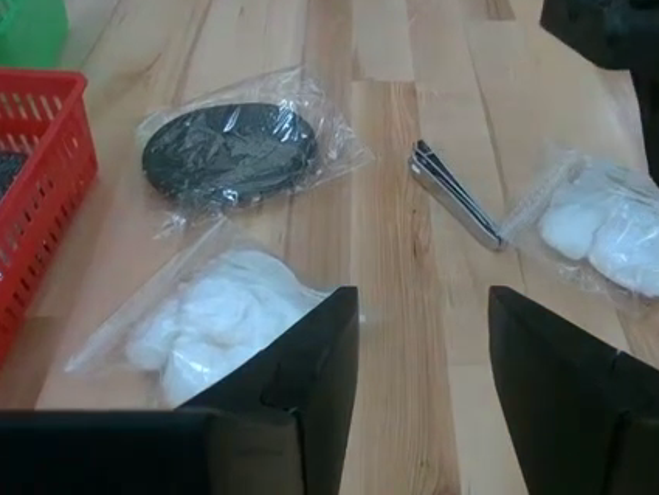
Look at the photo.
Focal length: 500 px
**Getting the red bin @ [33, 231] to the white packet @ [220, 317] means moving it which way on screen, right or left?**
Right.

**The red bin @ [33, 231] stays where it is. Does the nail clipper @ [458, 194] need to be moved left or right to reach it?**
Left.

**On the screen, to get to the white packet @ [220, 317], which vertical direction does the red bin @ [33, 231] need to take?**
Down.

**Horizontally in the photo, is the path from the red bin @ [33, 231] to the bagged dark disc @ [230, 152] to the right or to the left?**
Right.

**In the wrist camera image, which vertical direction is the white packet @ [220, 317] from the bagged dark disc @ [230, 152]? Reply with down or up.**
Down.

